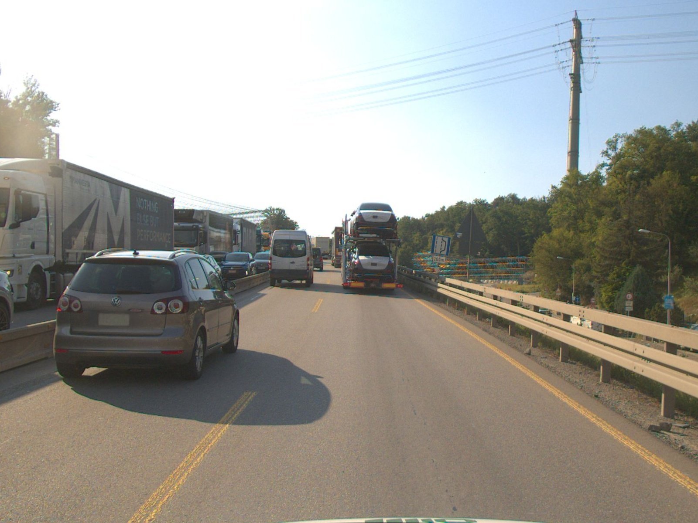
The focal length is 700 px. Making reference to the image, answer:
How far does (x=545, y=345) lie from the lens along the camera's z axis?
13747 mm

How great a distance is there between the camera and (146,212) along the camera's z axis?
96.5ft

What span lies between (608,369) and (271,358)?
494 cm

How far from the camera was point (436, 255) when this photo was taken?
103 ft

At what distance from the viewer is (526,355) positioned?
11.5 m

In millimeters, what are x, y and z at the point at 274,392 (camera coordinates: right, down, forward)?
(-851, 1437, 8130)

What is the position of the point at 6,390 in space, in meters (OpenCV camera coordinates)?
(-3.86, 1.39, 8.17)

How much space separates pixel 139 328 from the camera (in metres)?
7.74

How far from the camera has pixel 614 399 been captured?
818cm

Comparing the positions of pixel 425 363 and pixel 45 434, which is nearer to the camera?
pixel 45 434

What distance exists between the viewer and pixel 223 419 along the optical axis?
271 inches

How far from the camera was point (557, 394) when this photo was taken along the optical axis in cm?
828

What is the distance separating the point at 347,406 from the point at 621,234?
6238 centimetres

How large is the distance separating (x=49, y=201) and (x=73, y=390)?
1326 centimetres

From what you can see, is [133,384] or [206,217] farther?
[206,217]

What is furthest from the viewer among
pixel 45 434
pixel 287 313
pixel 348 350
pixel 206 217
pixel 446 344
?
pixel 206 217

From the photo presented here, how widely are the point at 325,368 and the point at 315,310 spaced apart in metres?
10.2

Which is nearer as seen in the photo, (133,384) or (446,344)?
(133,384)

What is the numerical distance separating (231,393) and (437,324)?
9341mm

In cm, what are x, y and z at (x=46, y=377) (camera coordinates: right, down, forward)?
(-336, 124, 804)

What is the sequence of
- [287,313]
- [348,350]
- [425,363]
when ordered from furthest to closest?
[287,313] → [348,350] → [425,363]

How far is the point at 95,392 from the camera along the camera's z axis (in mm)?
8084

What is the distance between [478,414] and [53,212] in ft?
54.5
